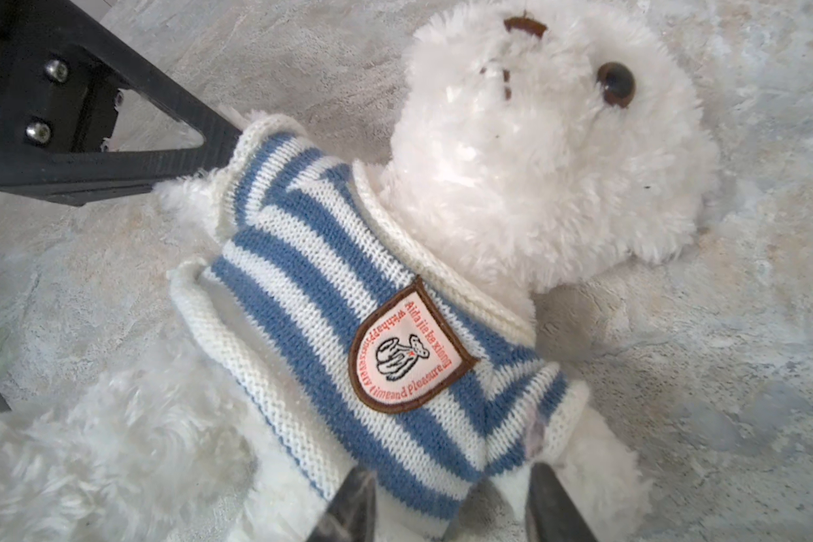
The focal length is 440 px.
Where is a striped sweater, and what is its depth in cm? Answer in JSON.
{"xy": [440, 403], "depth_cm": 13.6}
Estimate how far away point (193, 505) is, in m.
0.16
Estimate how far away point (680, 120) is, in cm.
17.3
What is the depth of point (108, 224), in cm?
35.9
